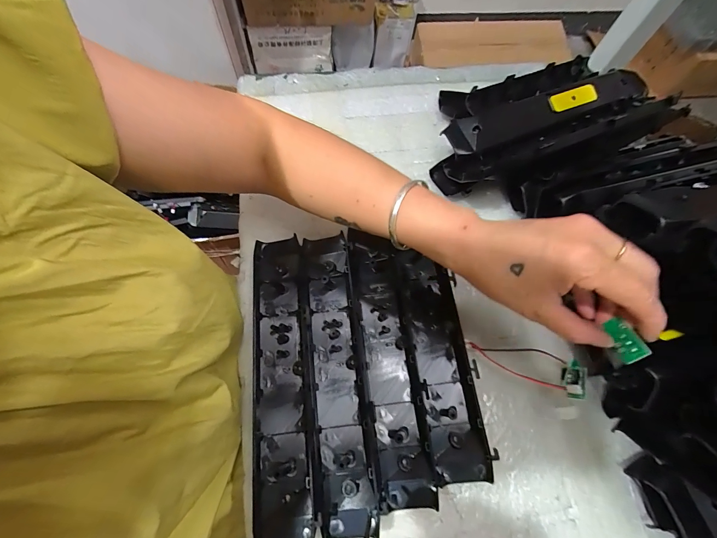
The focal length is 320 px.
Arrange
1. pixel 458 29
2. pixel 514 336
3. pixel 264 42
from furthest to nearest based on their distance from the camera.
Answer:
1. pixel 264 42
2. pixel 458 29
3. pixel 514 336

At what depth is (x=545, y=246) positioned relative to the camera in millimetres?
192

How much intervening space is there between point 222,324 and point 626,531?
39.4cm

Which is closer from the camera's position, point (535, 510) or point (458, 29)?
point (535, 510)

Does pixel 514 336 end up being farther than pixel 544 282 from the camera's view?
Yes

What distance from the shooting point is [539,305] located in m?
0.21

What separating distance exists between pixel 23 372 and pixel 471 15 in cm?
185.0

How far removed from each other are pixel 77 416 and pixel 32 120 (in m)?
0.14

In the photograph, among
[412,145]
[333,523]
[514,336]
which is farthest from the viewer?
[412,145]

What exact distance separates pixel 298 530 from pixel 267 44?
5.557 ft

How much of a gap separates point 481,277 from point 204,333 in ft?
0.65

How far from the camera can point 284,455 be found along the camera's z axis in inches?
11.42

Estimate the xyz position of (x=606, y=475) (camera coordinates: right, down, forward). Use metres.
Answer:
(0.231, 0.192, 0.299)

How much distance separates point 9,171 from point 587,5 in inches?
64.01

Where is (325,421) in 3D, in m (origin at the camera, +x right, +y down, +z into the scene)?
(-0.030, 0.142, 0.302)

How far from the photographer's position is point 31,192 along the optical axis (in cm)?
14.4

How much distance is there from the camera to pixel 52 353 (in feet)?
0.45

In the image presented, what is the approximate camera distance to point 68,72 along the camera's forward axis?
5.89 inches

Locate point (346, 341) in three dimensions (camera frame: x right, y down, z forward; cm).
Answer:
(-1.2, 7.5, 33.2)

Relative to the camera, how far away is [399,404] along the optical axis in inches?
12.23

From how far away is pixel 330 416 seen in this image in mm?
304

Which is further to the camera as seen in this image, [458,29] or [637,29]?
[458,29]

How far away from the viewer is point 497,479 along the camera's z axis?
294 millimetres
